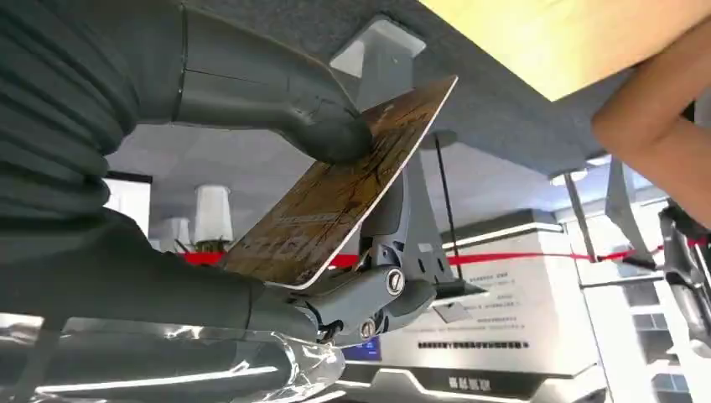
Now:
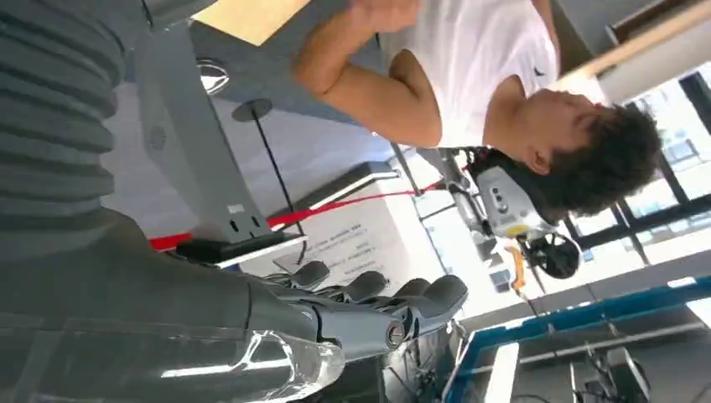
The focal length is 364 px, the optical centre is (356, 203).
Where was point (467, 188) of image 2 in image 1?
[697, 283]
